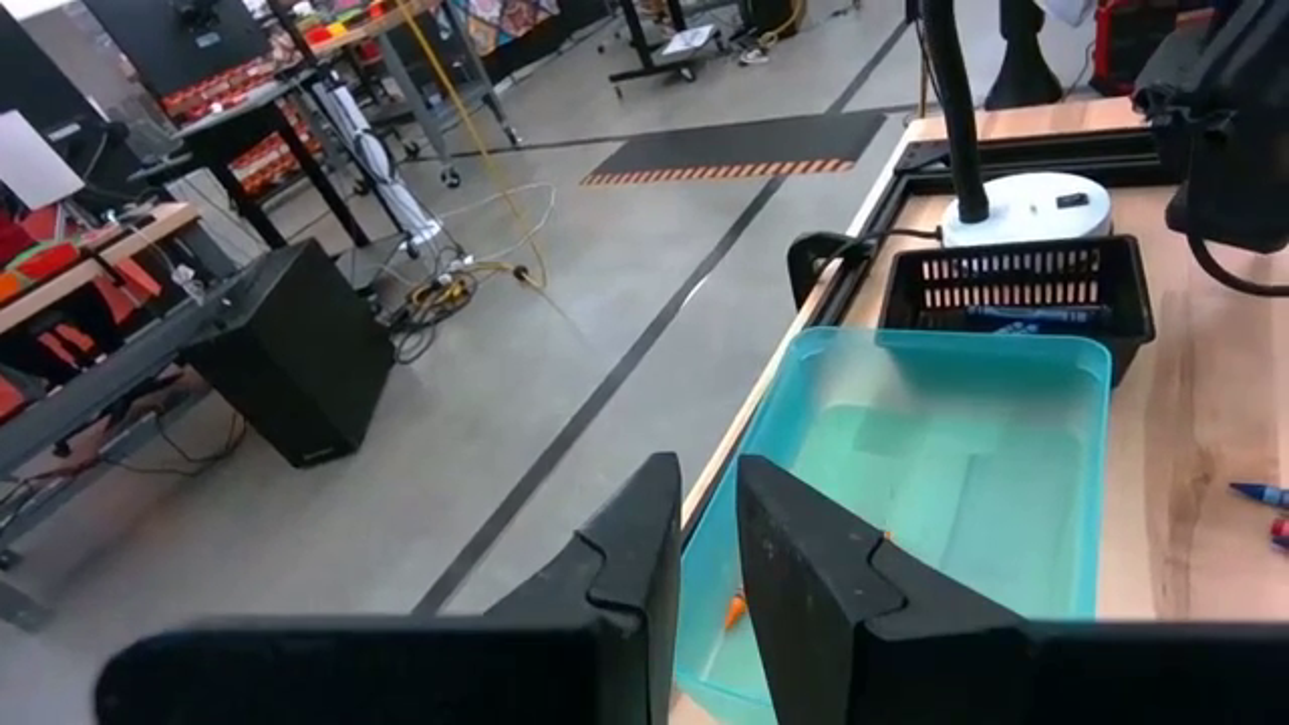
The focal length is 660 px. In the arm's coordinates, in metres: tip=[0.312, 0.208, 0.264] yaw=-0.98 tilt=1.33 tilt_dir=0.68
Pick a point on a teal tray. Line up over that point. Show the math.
Teal tray: pixel (967, 484)
Spot straight below the gripper: below the picture
Gap right in the picture ≈ 0.100 m
Gap up in the picture ≈ 0.206 m
Picture right, in the arm's axes = (cos(yaw), sin(yaw)) = (cos(-0.98), sin(-0.98)) = (0.557, -0.830)
Picture up, in the arm's axes = (-sin(yaw), cos(yaw)) = (0.830, 0.557)
Move = gap right × picture right + gap up × picture up = 0.100 × (0.557, -0.830) + 0.206 × (0.830, 0.557) = (0.227, 0.032) m
New position = tip + move = (0.312, 0.208) + (0.227, 0.032) = (0.539, 0.240) m
Distance to move = √(0.227² + 0.032²) = 0.229 m
Lined up before moving (within 0.02 m)? 0.229 ≥ 0.02, so no
